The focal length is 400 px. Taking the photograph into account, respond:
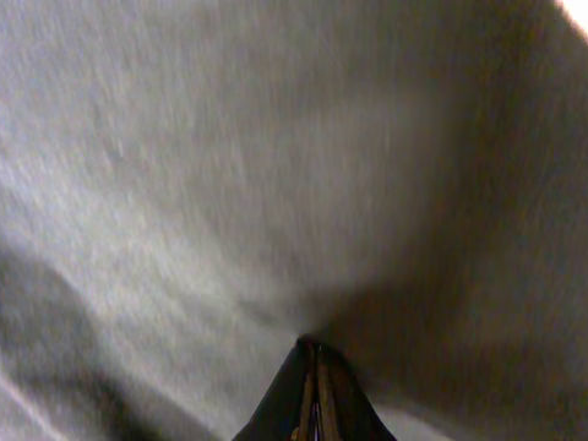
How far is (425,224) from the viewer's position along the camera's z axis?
0.07 meters

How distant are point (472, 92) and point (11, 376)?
0.457 feet

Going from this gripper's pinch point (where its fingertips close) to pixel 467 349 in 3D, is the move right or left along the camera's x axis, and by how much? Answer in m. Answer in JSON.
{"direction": "right", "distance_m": 0.031}

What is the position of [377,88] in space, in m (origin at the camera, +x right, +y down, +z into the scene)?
(0.015, -0.023, 0.069)

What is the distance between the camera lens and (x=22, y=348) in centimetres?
11.6

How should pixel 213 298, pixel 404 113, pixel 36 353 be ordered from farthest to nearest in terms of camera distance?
pixel 36 353 > pixel 213 298 > pixel 404 113

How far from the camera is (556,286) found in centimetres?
7.1

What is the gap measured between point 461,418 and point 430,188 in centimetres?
5.4

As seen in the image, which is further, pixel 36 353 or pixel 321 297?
pixel 36 353

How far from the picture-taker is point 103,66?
0.275ft

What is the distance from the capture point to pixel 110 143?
9.0 cm

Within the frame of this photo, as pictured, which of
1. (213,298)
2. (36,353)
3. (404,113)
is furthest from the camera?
(36,353)

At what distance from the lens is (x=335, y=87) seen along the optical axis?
0.07 m

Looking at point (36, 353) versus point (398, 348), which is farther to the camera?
point (36, 353)

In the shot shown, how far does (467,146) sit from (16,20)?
0.318 ft

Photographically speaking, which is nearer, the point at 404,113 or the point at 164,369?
the point at 404,113

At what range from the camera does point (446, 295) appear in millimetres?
79

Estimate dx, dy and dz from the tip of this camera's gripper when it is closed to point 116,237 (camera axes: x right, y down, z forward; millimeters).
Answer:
(-48, -30, 4)

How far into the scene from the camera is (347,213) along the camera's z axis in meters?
0.08

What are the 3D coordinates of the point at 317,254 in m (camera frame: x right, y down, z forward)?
(0.005, 0.007, 0.083)

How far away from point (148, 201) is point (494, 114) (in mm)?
73

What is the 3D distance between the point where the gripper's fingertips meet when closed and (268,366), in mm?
11

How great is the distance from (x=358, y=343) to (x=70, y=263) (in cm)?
7.7

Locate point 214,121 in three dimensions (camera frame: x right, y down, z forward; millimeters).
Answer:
(-16, -20, 81)

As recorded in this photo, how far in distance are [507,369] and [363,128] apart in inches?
2.28

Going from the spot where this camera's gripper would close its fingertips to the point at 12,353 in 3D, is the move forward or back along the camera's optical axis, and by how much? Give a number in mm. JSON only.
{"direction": "forward", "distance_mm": 21}

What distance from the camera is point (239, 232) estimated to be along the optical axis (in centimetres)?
8.7
